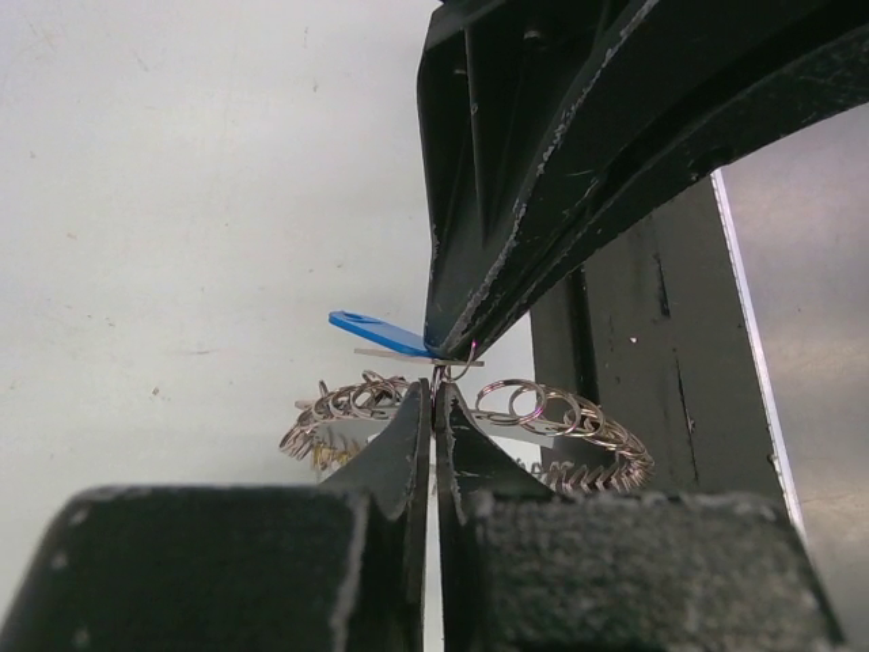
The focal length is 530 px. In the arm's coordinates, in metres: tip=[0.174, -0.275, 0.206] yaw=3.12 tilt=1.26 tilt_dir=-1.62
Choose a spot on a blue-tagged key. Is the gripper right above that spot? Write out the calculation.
Blue-tagged key: at (409, 347)
Going straight down, the gripper lands at: (414, 473)
Offset right in the image: about -0.006 m
Offset up in the image: about 0.015 m
Image right, in the arm's axes = (cos(yaw), sin(yaw)) = (cos(3.12), sin(3.12)) = (-1.000, 0.022)
Image up, in the arm's axes = (-sin(yaw), cos(yaw)) = (-0.022, -1.000)
Move = offset right * image right + offset up * image up = -0.006 * (-1.000, 0.022) + 0.015 * (-0.022, -1.000) = (0.006, -0.015) m
Target = tip + move = (0.174, -0.275) + (0.006, -0.015) = (0.180, -0.290) m
Length of the move = sqrt(0.006^2 + (-0.015)^2) = 0.016 m
Lined up (within 0.02 m)? 0.016 < 0.02, so yes
